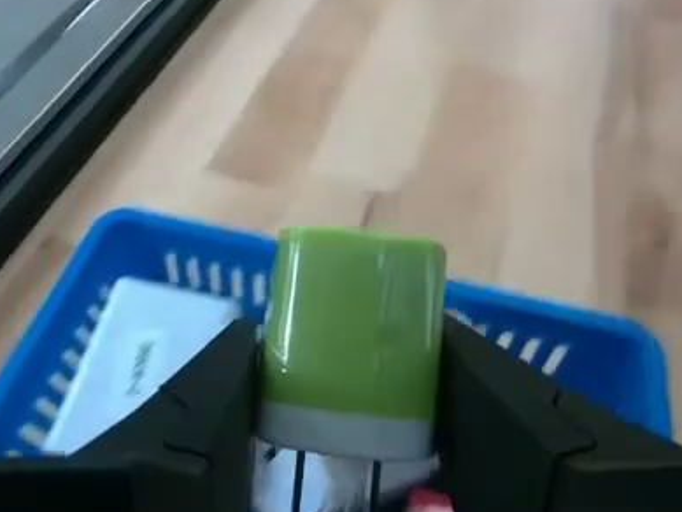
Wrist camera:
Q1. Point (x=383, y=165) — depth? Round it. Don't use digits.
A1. twenty-five centimetres

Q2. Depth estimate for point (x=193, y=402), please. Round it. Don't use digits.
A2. seven centimetres

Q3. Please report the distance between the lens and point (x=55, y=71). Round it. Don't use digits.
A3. one hundred fifty-nine centimetres

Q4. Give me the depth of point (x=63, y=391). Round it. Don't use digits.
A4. fourteen centimetres

